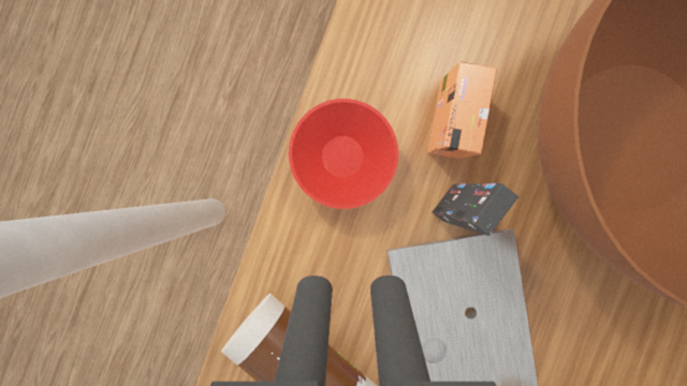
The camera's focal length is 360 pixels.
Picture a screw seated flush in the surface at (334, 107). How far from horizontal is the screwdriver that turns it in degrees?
33
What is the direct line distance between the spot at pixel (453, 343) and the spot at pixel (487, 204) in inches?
5.8
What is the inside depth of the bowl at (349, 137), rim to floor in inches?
1.2
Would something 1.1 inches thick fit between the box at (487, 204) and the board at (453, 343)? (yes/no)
No.
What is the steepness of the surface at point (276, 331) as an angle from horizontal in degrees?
40
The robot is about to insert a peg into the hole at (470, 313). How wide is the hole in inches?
0.4
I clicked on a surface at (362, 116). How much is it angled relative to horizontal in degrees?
56
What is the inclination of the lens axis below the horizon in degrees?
88
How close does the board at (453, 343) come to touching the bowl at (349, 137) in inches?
2.1
